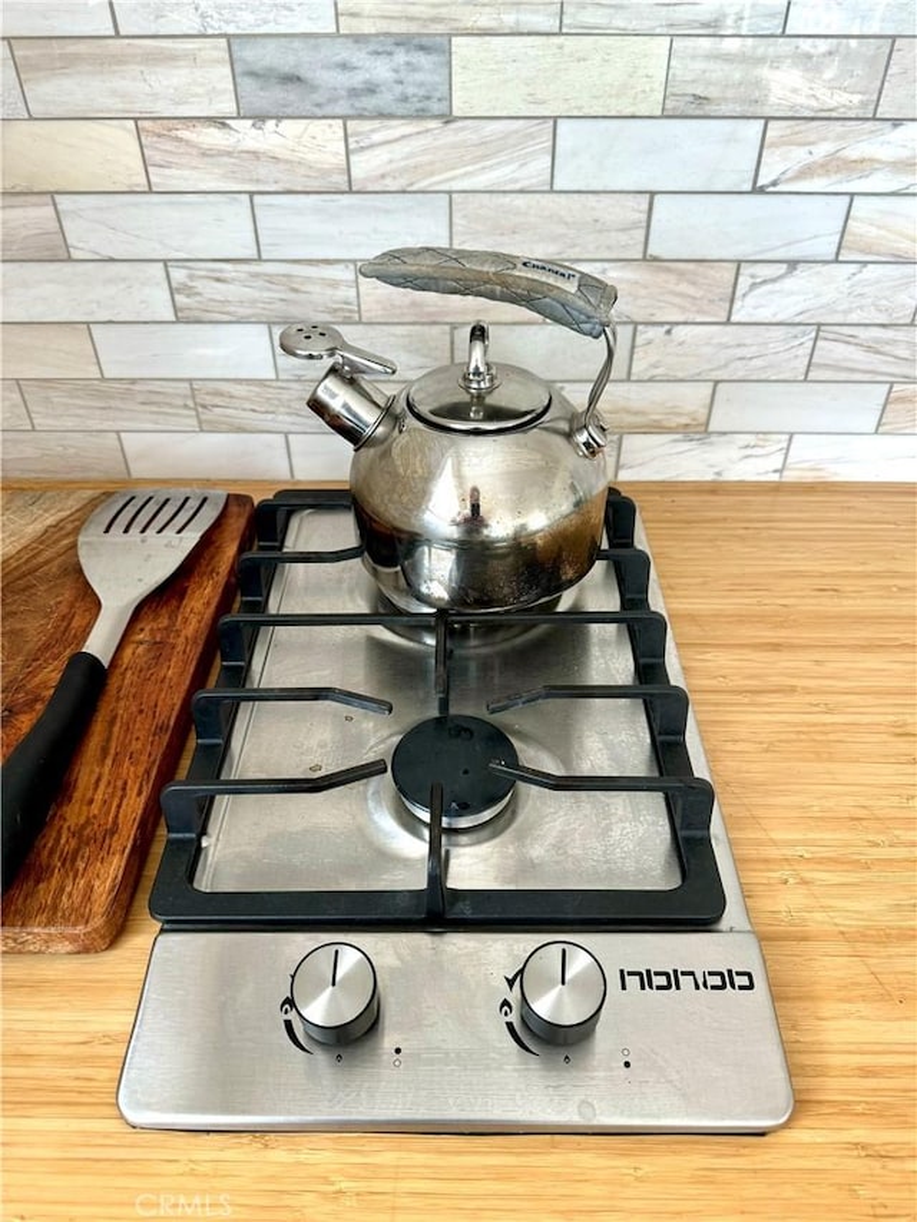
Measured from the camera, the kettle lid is 86.9 centimetres away.
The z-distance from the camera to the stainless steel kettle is 84.6 centimetres.
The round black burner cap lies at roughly 80.4 centimetres from the camera.
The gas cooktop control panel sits 71.6 centimetres from the camera.
